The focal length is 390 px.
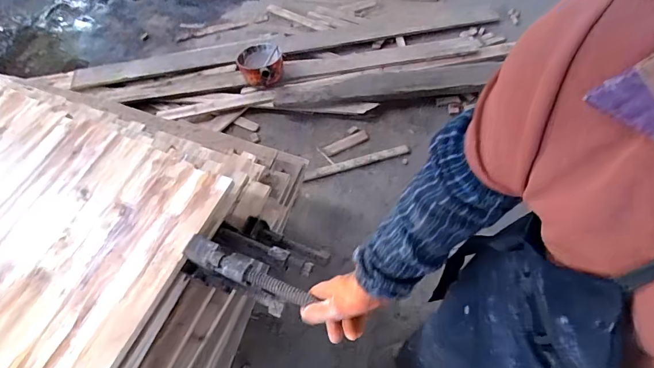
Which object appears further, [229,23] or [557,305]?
[229,23]

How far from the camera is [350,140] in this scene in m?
1.723

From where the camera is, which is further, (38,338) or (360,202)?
(360,202)

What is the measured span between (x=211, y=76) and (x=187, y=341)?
4.601 ft

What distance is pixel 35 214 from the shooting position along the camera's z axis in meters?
0.733

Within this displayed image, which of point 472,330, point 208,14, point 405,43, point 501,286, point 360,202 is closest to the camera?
point 501,286

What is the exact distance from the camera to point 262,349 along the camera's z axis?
1306 millimetres

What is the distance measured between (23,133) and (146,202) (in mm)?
361

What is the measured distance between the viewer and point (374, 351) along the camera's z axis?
1271 millimetres

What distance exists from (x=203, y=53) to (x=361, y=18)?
86.7 cm

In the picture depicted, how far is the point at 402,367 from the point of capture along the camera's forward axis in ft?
3.154

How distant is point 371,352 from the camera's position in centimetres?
127.3

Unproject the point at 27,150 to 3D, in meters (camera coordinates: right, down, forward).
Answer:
(-0.626, -0.069, 0.817)

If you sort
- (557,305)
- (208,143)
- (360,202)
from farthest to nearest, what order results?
1. (360,202)
2. (208,143)
3. (557,305)

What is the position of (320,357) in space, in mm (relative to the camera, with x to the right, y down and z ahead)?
(-20, 575, 1292)

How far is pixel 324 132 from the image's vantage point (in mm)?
1755

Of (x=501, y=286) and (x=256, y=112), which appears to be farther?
(x=256, y=112)

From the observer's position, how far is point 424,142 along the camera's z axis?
1633mm

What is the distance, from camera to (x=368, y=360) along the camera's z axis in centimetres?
126.2

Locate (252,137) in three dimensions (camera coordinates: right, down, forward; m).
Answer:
(-0.337, -0.212, 1.769)

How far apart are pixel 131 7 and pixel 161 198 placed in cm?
203.0

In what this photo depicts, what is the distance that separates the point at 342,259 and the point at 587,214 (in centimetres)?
123.2

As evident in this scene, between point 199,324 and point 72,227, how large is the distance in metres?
0.315
